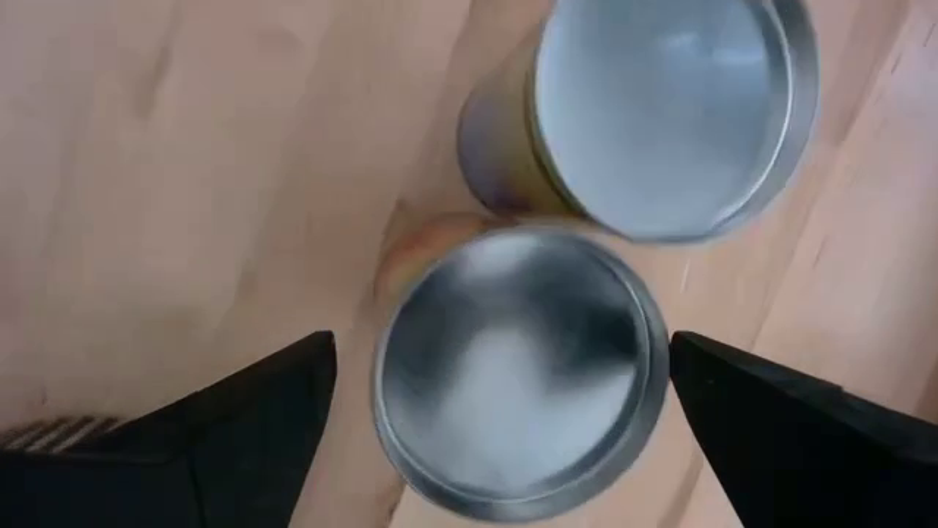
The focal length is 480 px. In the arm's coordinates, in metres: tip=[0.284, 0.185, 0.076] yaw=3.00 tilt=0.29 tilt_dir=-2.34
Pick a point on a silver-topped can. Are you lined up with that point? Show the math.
Silver-topped can: pixel (512, 373)
Spot straight below the gripper: (511, 348)
Error right in the picture ≈ 0.000 m
Error up in the picture ≈ -0.004 m
Picture right, in the arm's axes = (cos(yaw), sin(yaw)) = (cos(3.00), sin(3.00)) = (-0.990, 0.141)
Picture up, in the arm's axes = (-sin(yaw), cos(yaw)) = (-0.141, -0.990)
Move = error right × picture right + error up × picture up = 0.000 × (-0.990, 0.141) + (-0.004) × (-0.141, -0.990) = (0.001, 0.004) m
Goal = tip + move = (0.284, 0.185) + (0.001, 0.004) = (0.285, 0.189) m
Length of the move = √(0.001² + 0.004²) = 0.004 m
Lined up (within 0.02 m)? 0.004 < 0.02, so yes
